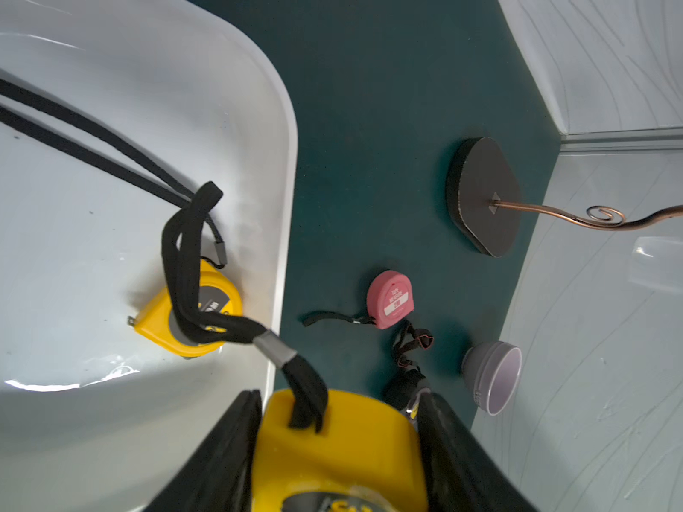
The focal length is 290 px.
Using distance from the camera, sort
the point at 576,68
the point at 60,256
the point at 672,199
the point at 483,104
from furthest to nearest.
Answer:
the point at 672,199 → the point at 576,68 → the point at 483,104 → the point at 60,256

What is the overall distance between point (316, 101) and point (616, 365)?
2.124 feet

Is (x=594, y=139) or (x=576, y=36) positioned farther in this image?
(x=594, y=139)

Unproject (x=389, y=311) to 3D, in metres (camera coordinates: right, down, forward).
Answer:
(0.053, 0.058, 0.321)

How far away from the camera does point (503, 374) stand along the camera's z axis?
493mm

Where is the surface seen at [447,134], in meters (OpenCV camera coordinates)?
(0.128, -0.138, 0.344)

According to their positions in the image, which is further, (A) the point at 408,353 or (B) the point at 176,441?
(A) the point at 408,353

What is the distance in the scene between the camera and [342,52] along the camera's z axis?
238 mm

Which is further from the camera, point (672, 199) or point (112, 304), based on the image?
point (672, 199)

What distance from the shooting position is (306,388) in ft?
0.246

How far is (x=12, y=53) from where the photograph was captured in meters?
0.133

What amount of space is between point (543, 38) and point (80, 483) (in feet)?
2.093

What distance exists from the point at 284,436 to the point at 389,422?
0.028m

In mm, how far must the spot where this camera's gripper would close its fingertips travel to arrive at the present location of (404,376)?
318

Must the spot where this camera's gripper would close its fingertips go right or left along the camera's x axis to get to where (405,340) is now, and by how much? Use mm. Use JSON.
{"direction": "right", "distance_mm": 85}

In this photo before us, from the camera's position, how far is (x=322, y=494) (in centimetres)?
6.9

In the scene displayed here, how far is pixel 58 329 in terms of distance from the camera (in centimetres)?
16.9

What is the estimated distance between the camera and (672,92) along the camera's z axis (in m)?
0.423

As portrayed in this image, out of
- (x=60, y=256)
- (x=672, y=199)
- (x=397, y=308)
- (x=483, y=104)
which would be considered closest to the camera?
(x=60, y=256)

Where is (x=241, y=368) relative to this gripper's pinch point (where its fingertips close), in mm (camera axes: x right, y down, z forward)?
(-75, 31, 121)

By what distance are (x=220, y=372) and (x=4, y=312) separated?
128 mm

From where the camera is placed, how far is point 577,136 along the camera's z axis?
1.848 feet

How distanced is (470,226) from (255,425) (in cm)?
37.0

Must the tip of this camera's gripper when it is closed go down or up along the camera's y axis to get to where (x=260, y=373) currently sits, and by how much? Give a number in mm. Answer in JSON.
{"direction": "down", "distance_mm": 28}

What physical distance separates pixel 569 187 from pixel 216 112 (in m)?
0.662

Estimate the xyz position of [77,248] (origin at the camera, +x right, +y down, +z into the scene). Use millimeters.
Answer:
(-153, -4, 165)

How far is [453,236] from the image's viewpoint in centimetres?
40.1
